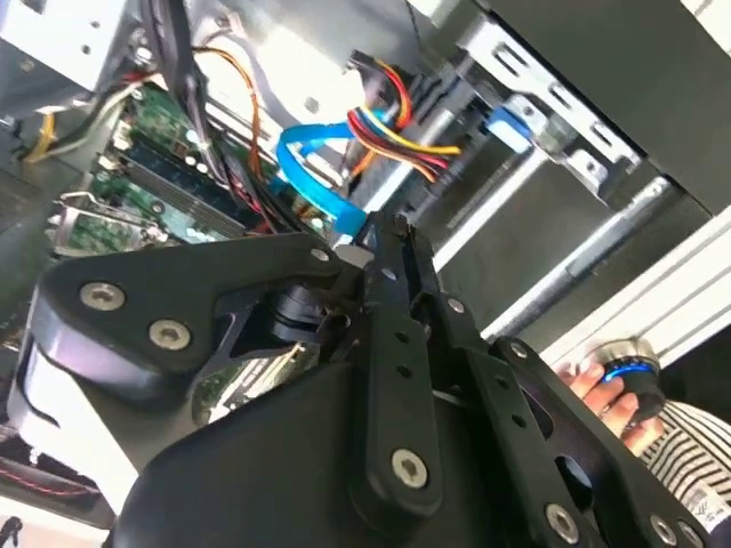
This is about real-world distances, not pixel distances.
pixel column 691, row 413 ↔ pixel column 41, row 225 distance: 827 mm
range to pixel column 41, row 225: 318 mm
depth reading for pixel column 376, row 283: 112 mm
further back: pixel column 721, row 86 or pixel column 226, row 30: pixel column 226, row 30
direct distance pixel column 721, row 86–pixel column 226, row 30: 269 mm
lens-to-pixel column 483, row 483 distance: 75 mm
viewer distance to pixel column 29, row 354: 70 mm
